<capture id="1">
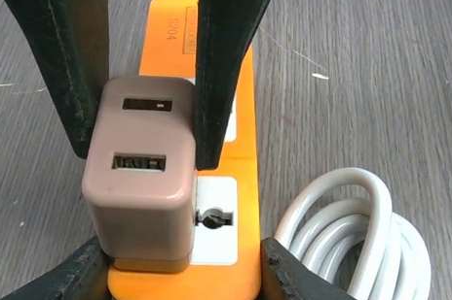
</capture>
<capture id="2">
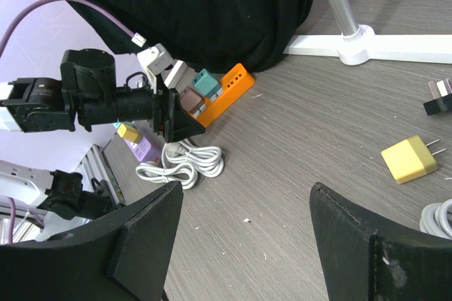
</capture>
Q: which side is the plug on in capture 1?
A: Left.
